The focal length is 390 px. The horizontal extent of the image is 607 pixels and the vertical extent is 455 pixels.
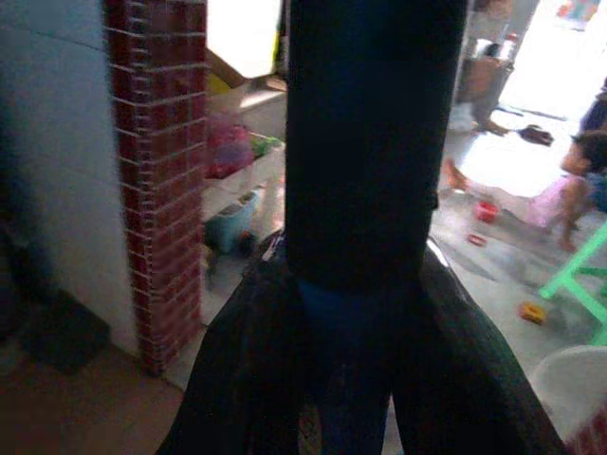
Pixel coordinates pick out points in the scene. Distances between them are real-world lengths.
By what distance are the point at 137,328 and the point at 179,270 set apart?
0.178 metres

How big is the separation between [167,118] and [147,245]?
0.805ft

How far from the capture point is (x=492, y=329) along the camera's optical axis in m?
0.066

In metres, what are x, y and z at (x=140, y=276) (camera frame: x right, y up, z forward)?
(-0.332, -0.110, 0.804)

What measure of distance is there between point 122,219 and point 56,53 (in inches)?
11.86

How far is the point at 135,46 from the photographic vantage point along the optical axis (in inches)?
22.29

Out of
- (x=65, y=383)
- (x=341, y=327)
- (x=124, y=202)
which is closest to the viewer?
(x=341, y=327)

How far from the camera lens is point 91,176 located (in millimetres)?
746

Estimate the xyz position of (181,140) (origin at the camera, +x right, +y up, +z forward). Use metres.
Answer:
(-0.222, 0.153, 0.720)

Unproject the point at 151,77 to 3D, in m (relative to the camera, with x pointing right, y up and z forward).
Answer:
(-0.232, 0.226, 0.601)

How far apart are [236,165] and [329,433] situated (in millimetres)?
1007

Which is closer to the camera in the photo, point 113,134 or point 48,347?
point 113,134

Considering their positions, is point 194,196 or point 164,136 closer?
point 164,136

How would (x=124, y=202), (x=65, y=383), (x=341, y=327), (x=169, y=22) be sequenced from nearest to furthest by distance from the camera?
(x=341, y=327) → (x=169, y=22) → (x=124, y=202) → (x=65, y=383)

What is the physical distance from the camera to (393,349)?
73mm

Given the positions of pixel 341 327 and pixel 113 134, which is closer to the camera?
pixel 341 327

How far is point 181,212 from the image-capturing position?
0.801 m

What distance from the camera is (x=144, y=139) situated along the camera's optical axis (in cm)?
64.0

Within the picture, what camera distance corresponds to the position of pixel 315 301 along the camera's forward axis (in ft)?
0.219

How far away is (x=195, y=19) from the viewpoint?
2.114ft

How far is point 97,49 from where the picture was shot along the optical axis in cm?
60.1

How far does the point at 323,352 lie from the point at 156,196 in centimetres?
69.4

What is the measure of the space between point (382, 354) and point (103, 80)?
2.264 ft
